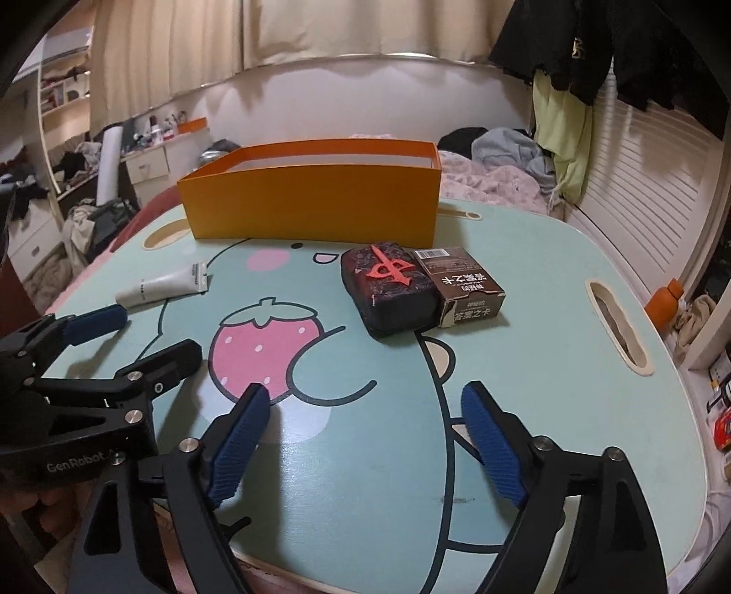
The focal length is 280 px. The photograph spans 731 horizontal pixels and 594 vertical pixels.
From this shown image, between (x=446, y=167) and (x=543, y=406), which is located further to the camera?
(x=446, y=167)

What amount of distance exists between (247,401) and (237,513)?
0.048m

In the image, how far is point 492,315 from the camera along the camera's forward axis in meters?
0.154

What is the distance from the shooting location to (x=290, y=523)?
8.0cm

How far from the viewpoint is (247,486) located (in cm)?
8.9

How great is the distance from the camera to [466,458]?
99 millimetres

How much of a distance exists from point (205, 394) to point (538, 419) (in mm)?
163

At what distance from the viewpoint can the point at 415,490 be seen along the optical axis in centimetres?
9.0

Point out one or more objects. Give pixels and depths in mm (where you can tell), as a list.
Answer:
- brown card box (462, 284): 148 mm
- cartoon-printed lap table (374, 480): 94 mm
- cluttered desk (138, 150)
- white tube (162, 284): 170 mm
- open orange box (311, 206): 204 mm

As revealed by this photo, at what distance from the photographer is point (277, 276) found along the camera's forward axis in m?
0.189

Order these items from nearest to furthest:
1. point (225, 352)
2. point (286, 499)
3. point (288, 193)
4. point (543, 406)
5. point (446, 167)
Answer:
point (286, 499) → point (543, 406) → point (225, 352) → point (288, 193) → point (446, 167)

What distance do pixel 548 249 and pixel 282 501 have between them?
11.14 inches

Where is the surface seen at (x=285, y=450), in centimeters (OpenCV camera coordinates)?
(-3.3, 5.8, 10.2)

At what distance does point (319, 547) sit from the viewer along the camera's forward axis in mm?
73

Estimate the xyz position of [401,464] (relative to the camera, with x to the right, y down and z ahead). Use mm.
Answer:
(15, 61, 99)

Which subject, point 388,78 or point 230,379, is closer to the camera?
point 230,379

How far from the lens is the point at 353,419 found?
0.373ft

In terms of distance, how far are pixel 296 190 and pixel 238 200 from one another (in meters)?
0.056
